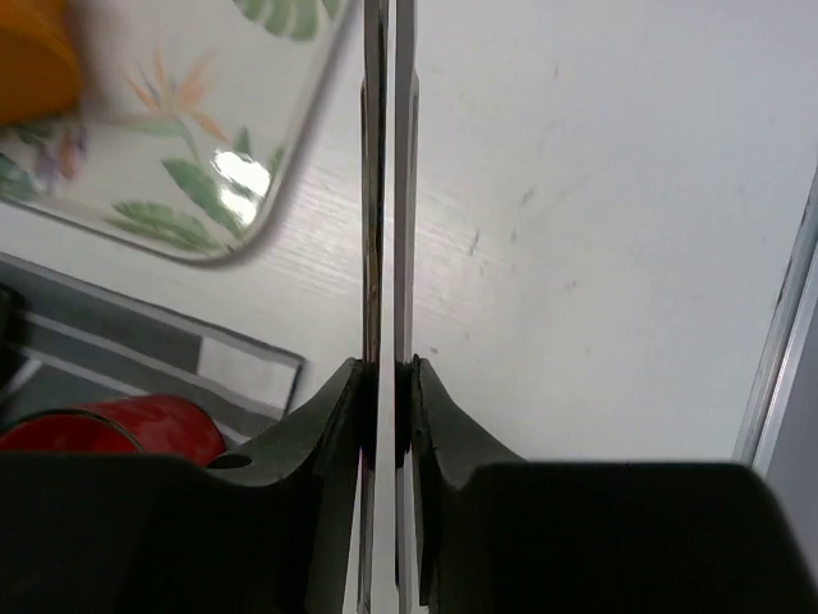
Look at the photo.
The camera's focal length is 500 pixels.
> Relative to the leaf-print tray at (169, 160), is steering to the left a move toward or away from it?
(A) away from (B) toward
(B) toward
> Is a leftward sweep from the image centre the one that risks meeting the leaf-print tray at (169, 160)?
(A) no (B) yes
(B) yes
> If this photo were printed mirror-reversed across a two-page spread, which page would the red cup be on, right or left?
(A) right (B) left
(A) right
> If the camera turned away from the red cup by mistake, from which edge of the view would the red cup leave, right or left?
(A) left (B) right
(A) left
